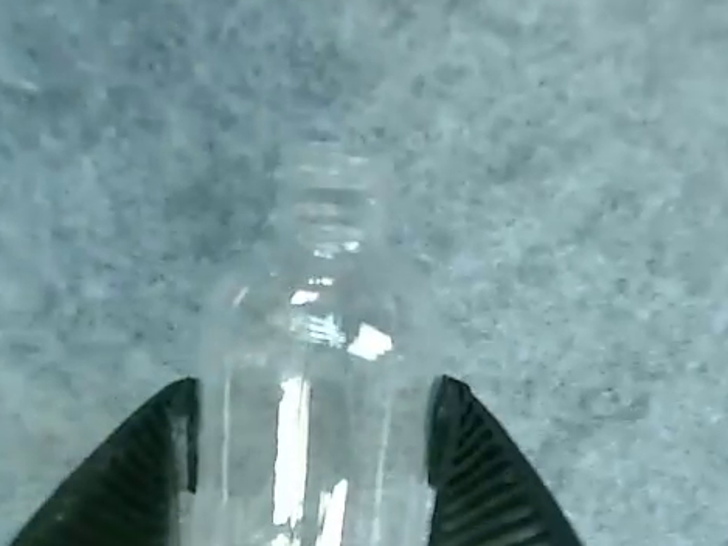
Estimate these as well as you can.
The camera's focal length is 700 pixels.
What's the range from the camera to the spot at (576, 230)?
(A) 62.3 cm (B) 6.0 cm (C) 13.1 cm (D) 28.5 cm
C

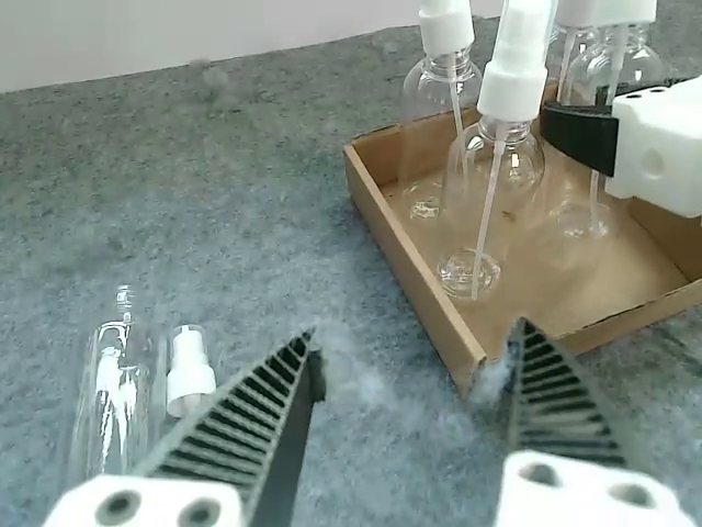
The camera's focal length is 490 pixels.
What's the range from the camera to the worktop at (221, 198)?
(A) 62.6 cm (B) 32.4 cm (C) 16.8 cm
B

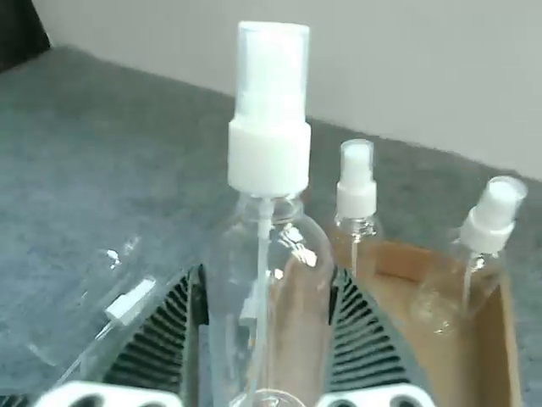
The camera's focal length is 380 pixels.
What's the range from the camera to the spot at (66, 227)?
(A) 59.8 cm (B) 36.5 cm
B

